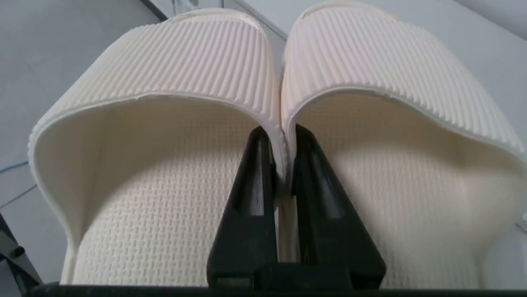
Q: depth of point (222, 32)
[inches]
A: 7.5
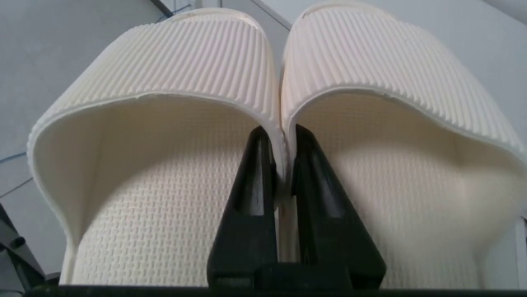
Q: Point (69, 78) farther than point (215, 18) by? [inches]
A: 37.8
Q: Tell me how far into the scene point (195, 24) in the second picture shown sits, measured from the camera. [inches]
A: 7.6
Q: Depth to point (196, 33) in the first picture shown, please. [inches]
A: 7.3
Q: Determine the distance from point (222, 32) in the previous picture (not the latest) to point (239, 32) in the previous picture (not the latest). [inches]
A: 0.5
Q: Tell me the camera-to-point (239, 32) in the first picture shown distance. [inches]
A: 7.6
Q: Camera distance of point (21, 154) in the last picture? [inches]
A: 39.8
